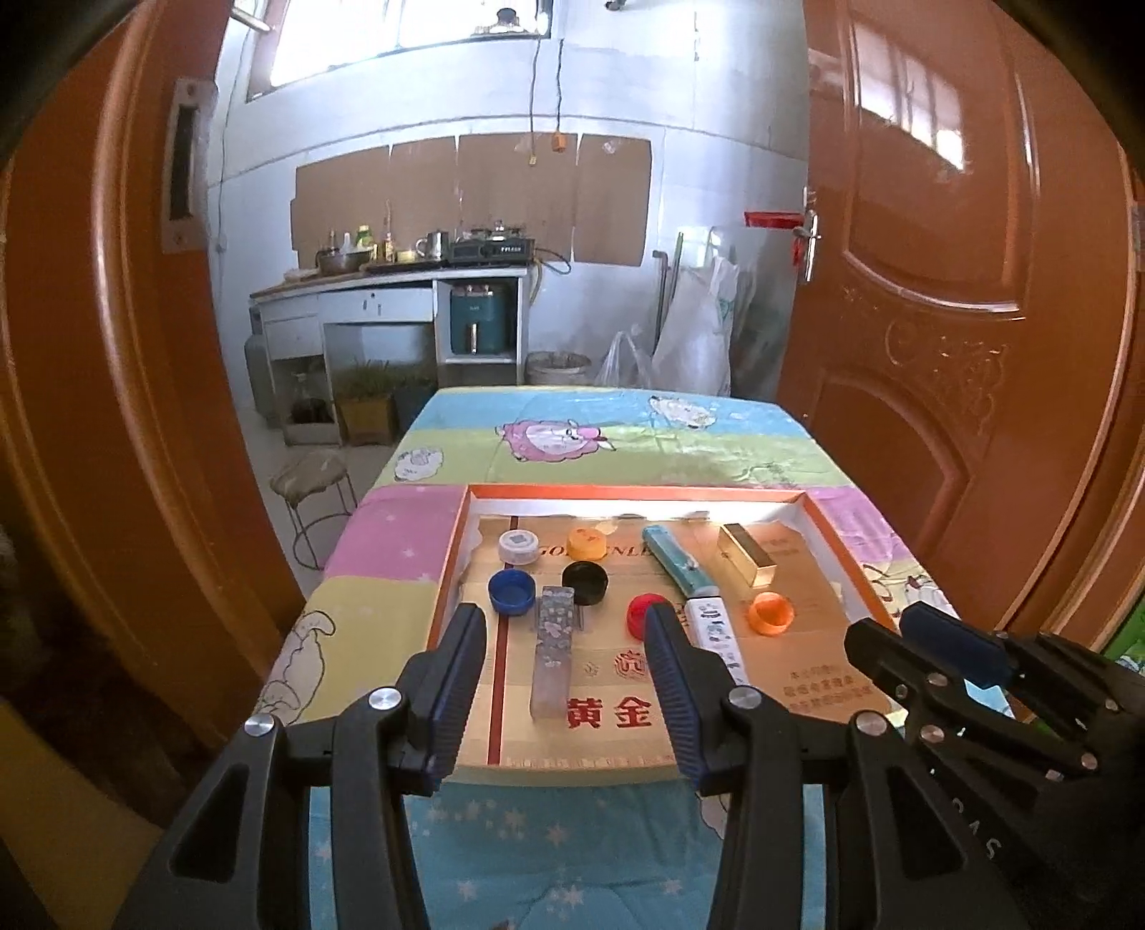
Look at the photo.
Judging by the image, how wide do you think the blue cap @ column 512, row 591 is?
31 mm
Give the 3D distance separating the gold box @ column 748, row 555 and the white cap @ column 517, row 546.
170 mm
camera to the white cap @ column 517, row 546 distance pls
313 mm
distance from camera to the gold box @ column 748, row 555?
303 mm
